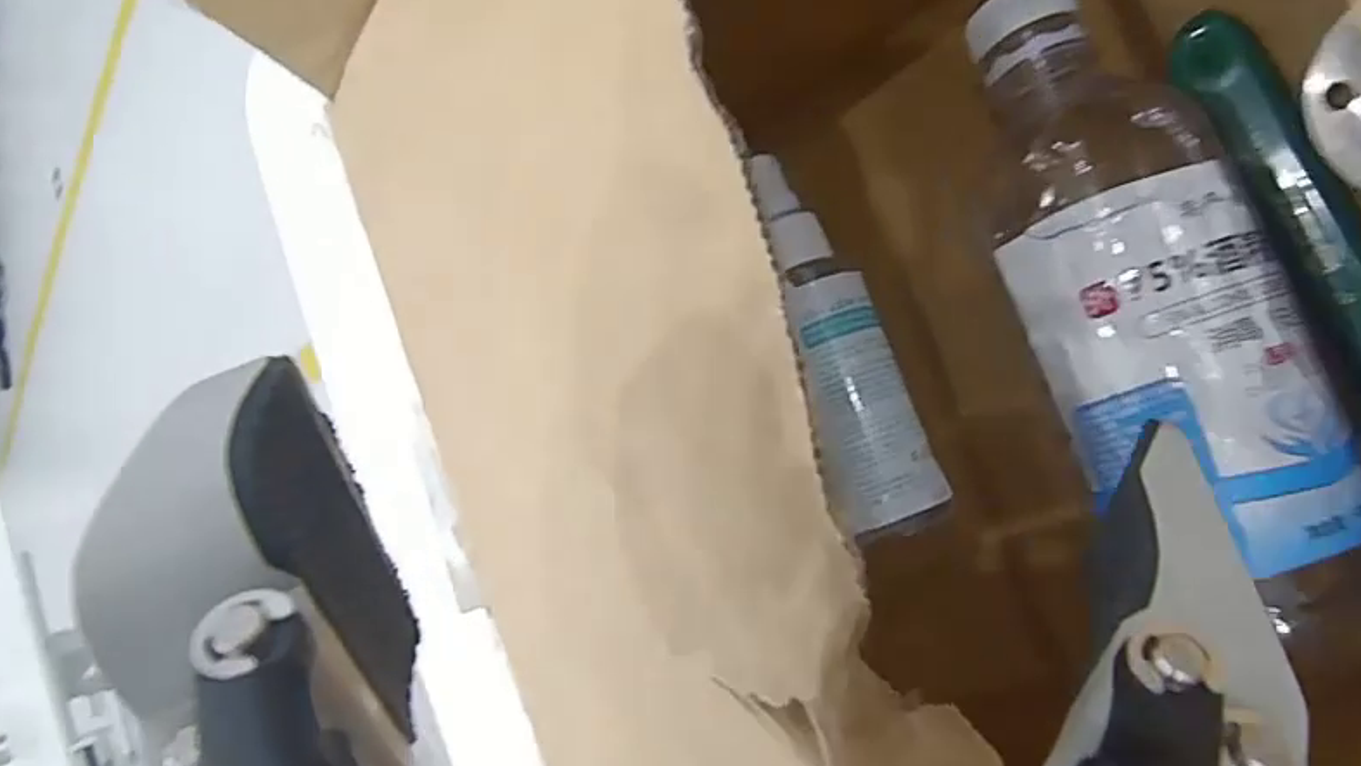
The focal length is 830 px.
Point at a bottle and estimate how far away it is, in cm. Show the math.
Location: (1145, 286)
Edges: (1051, 392), (1286, 282)
Apparent size = sqrt((1286 - 1051)^2 + (392 - 282)^2) = 259 px
Physical size ≈ 5.7 cm
Distance from the camera = focal length * physical size / apparent size = 830 * 5.7 / 259 = 18.3 cm
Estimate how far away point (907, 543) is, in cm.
30.2
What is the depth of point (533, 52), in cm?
15.6
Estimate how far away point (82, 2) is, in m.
2.741
